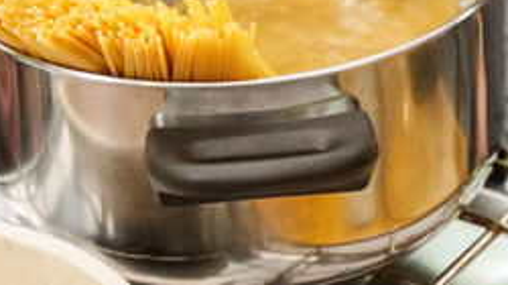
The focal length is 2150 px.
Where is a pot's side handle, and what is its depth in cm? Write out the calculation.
Pixel: (261, 155)
Endpoints: (147, 165), (376, 145)
Size in the image = √((376 − 147)² + (165 − 145)²) = 230 px
Physical size ≈ 7.4 cm
Depth = focal length × physical size ÷ size in the image = 2150 × 7.4 ÷ 230 = 69.2 cm
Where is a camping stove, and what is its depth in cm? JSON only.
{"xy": [466, 245], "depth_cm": 80.0}
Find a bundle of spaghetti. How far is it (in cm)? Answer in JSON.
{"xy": [84, 21], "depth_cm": 72.0}
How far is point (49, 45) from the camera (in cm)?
72.1
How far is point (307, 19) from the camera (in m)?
0.830
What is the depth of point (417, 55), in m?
0.706
